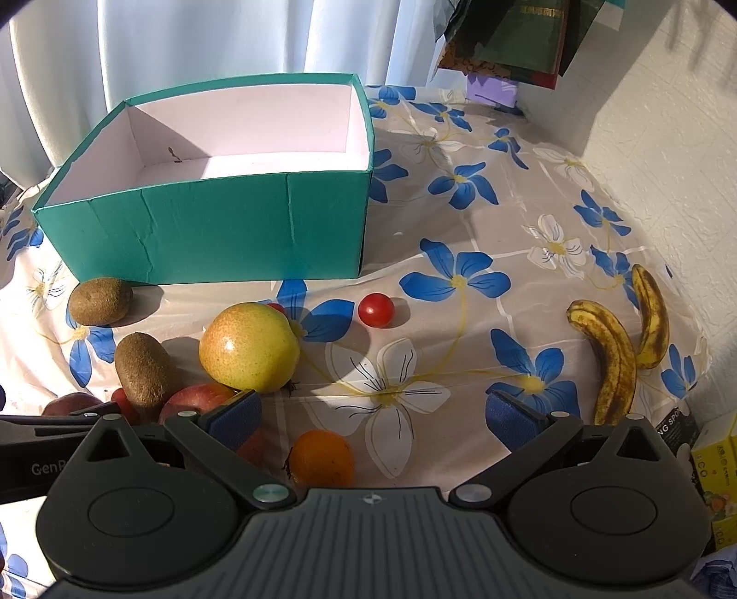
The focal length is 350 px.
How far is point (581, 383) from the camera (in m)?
0.255
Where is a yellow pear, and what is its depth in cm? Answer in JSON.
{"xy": [249, 347], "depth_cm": 18.5}
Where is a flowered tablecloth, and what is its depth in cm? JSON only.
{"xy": [461, 240], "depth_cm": 32.8}
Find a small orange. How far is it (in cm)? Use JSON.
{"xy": [320, 456], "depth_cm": 17.9}
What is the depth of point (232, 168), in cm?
35.6
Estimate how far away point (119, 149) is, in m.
0.284
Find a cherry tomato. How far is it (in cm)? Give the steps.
Pixel: (376, 310)
Edges: (360, 301), (392, 319)
Size in pixels = √((392 − 360)² + (319 − 301)²) = 37 px
True size ≈ 2.8 cm
Depth = focal length × true size / size in pixels = 350 × 2.8 / 37 = 26.5 cm
